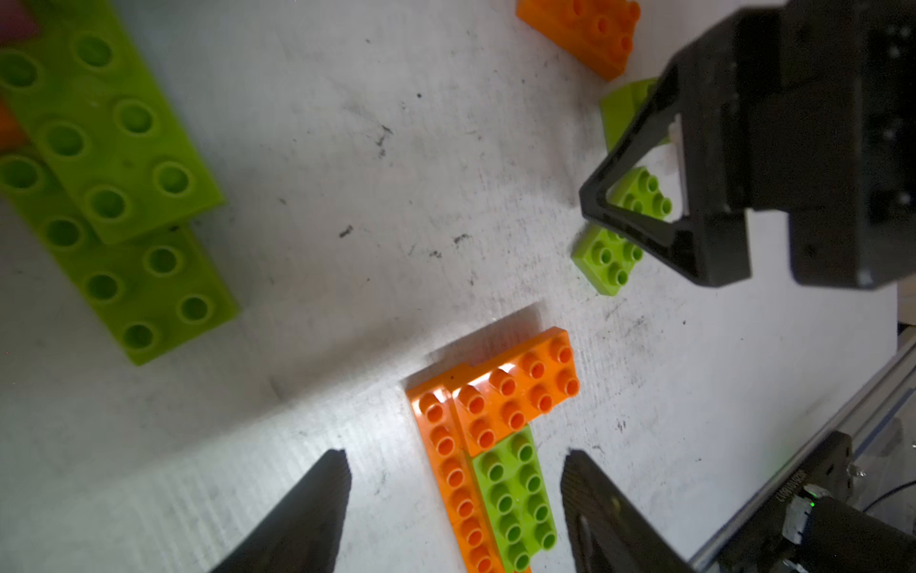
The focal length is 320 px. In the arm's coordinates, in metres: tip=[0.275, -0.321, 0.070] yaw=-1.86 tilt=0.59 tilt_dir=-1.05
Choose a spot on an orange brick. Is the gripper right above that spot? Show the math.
Orange brick: at (513, 388)
Going straight down, the gripper lands at: (411, 407)
Gap right in the image ≈ 0.041 m
Gap up in the image ≈ 0.006 m
Image right, in the arm's axes = (cos(yaw), sin(yaw)) = (cos(-1.86), sin(-1.86)) = (-0.285, -0.958)
Image up, in the arm's axes = (-sin(yaw), cos(yaw)) = (0.958, -0.285)
Move = gap right × image right + gap up × image up = 0.041 × (-0.285, -0.958) + 0.006 × (0.958, -0.285) = (-0.006, -0.041) m
Target = tip + move = (0.275, -0.321) + (-0.006, -0.041) = (0.269, -0.362) m
Distance to move = √((-0.006)² + (-0.041)²) = 0.041 m
Lined up (within 0.02 m)? 0.041 ≥ 0.02, so no
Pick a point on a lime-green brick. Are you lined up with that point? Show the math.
Lime-green brick: at (507, 468)
Going straight down, the gripper lands at: (411, 407)
Gap right in the image ≈ 0.041 m
Gap up in the image ≈ -0.030 m
Image right, in the arm's axes = (cos(yaw), sin(yaw)) = (cos(-1.86), sin(-1.86)) = (-0.285, -0.958)
Image up, in the arm's axes = (-sin(yaw), cos(yaw)) = (0.958, -0.285)
Move = gap right × image right + gap up × image up = 0.041 × (-0.285, -0.958) + (-0.030) × (0.958, -0.285) = (-0.040, -0.031) m
Target = tip + move = (0.275, -0.321) + (-0.040, -0.031) = (0.235, -0.352) m
Distance to move = √((-0.040)² + (-0.031)²) = 0.051 m
Lined up (within 0.02 m)? 0.051 ≥ 0.02, so no
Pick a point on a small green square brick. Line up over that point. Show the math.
Small green square brick: at (150, 285)
Going straight down, the gripper lands at: (411, 407)
Gap right in the image ≈ -0.082 m
Gap up in the image ≈ 0.052 m
Image right, in the arm's axes = (cos(yaw), sin(yaw)) = (cos(-1.86), sin(-1.86)) = (-0.285, -0.958)
Image up, in the arm's axes = (-sin(yaw), cos(yaw)) = (0.958, -0.285)
Move = gap right × image right + gap up × image up = -0.082 × (-0.285, -0.958) + 0.052 × (0.958, -0.285) = (0.073, 0.064) m
Target = tip + move = (0.275, -0.321) + (0.073, 0.064) = (0.348, -0.257) m
Distance to move = √(0.073² + 0.064²) = 0.097 m
Lined up before moving (within 0.02 m)? 0.097 ≥ 0.02, so no
